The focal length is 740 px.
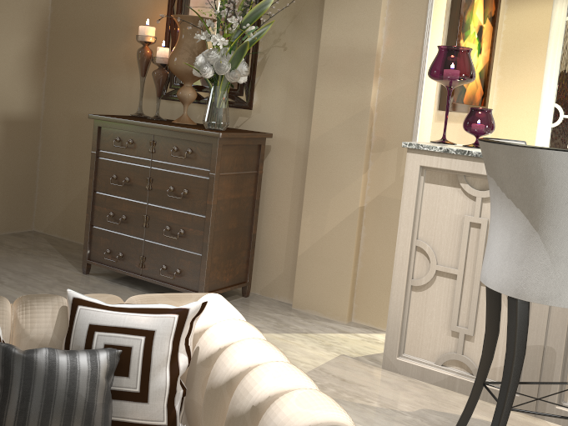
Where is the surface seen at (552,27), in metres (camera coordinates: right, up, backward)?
(1.42, 0.98, -3.92)

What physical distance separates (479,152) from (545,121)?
61.4 inches

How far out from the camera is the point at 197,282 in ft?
11.0

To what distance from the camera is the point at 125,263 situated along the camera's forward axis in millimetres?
3576

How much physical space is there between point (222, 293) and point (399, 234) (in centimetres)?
116

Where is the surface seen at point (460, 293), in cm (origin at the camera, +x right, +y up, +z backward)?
(64, -29, -275)

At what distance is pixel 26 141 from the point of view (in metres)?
4.39

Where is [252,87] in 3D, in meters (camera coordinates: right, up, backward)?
(-0.16, 0.61, -3.59)

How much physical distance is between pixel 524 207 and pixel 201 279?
170cm

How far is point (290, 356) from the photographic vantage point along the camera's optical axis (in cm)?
292

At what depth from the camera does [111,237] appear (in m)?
3.61

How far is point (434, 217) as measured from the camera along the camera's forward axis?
2.78 metres

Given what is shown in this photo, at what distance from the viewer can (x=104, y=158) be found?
3.60 meters

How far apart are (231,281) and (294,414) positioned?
7.90 feet

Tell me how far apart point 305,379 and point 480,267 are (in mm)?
1602

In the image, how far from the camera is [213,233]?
10.8 feet

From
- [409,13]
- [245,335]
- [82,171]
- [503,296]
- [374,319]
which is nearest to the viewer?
[245,335]

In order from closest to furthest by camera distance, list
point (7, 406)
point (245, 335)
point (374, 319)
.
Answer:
point (7, 406), point (245, 335), point (374, 319)

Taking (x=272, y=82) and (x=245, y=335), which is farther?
(x=272, y=82)

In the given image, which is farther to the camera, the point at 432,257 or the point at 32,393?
the point at 432,257

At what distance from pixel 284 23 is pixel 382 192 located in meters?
0.95

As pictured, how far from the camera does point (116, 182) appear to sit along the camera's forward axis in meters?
3.57

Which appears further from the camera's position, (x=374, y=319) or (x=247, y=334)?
(x=374, y=319)
